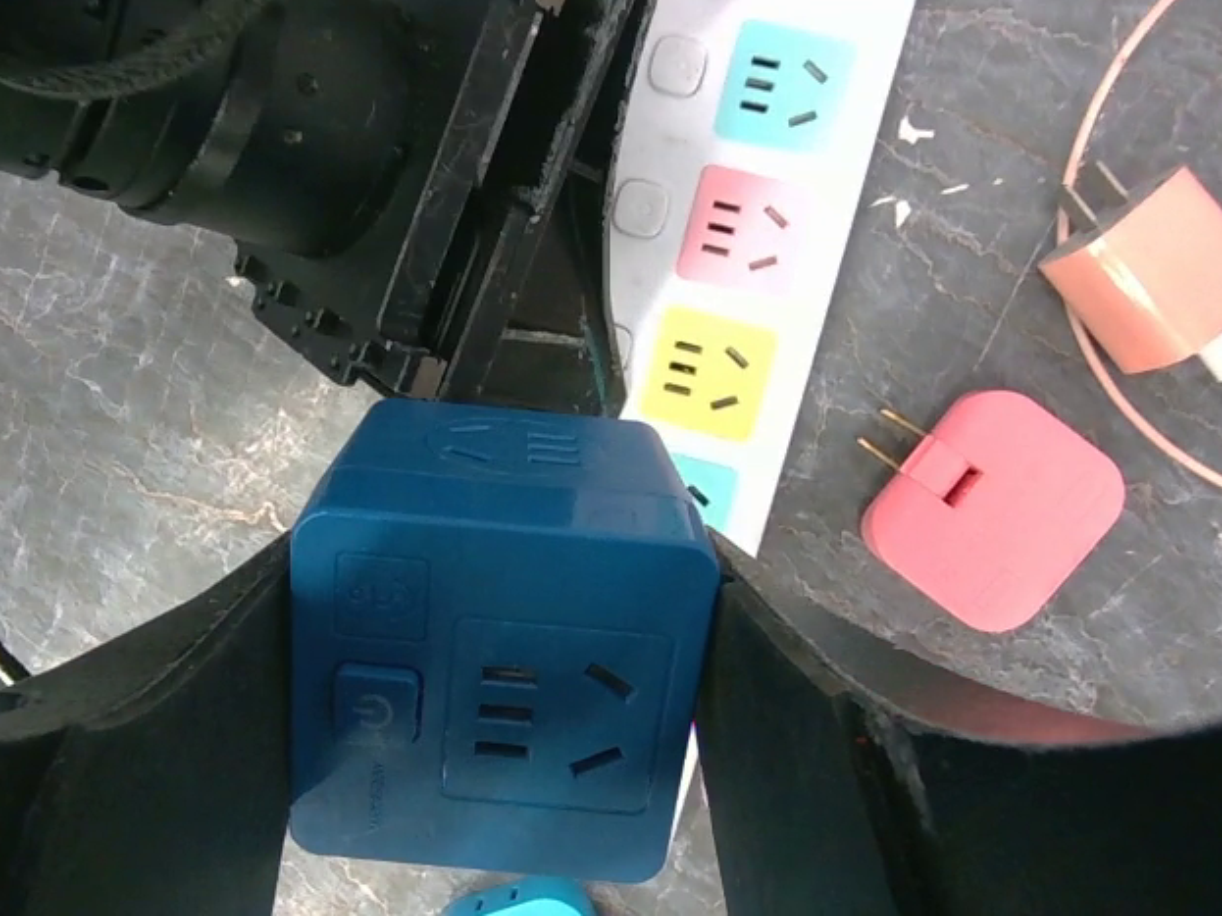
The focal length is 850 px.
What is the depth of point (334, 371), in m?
0.185
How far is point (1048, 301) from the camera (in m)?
0.265
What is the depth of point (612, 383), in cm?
23.7
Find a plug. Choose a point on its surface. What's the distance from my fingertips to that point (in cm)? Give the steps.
Where the fingertips would meet: at (498, 543), depth ≈ 15.0 cm
Plug: at (999, 503), depth ≈ 25.5 cm
Forward = object depth - fingertip depth = 25.5 - 15.0 = 10.5 cm
Right of the fingertips ≈ 15.0 cm
Down from the fingertips ≈ 0.0 cm
Total distance = √(forward² + right² + down²) = √(10.5² + 15.0² + 0.0²) = 18.3 cm
